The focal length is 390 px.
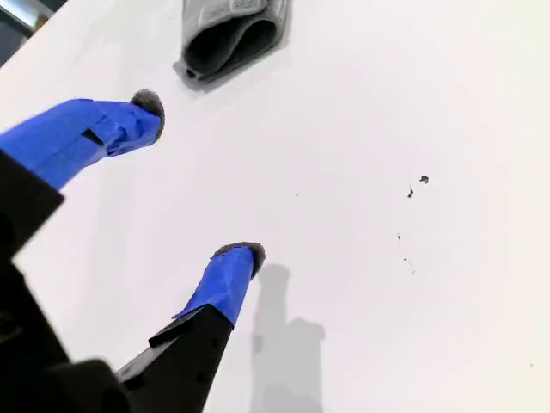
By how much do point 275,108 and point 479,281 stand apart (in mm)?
136

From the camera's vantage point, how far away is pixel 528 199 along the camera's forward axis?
14.1 centimetres

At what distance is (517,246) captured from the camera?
0.14 metres

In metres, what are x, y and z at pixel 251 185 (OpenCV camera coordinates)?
(-0.015, -0.011, 0.215)

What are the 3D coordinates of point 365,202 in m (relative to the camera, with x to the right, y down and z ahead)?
(0.039, -0.002, 0.174)

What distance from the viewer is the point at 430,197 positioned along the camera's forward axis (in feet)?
0.52

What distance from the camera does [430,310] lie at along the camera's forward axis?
147 millimetres

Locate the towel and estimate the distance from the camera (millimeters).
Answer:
(230, 35), 231 millimeters

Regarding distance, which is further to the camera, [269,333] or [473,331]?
[269,333]

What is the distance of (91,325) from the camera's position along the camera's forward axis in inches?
10.09

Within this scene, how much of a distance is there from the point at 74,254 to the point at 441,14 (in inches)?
11.15

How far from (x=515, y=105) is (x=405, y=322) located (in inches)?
3.73

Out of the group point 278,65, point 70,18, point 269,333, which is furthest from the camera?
point 70,18

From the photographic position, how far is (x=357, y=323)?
6.33 inches

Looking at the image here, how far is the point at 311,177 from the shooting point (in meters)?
0.19

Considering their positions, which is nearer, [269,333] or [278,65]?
[269,333]

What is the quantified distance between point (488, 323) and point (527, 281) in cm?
1.9

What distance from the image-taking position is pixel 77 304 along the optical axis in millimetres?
272
